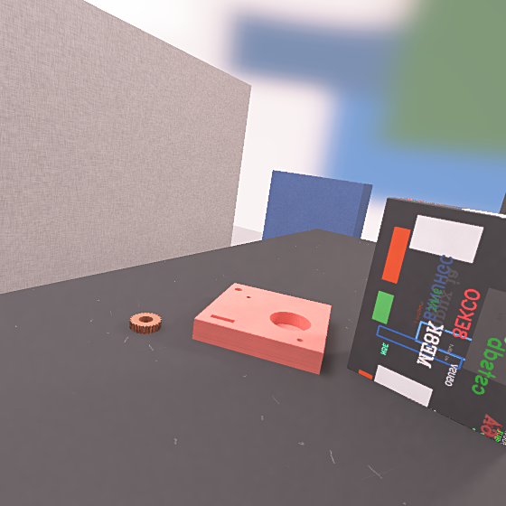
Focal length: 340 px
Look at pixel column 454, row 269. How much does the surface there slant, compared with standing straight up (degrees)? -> ~0°
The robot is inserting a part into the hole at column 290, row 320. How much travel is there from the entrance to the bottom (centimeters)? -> ~1.3 cm
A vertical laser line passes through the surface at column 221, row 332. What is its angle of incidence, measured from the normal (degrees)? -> ~90°
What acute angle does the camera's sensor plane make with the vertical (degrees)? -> ~14°
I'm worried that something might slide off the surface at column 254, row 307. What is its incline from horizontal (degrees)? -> ~0°
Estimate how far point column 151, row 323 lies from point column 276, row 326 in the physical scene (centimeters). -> ~10.6 cm
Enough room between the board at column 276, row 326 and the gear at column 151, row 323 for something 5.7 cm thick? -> No
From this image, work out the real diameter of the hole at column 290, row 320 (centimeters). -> ~3.8 cm
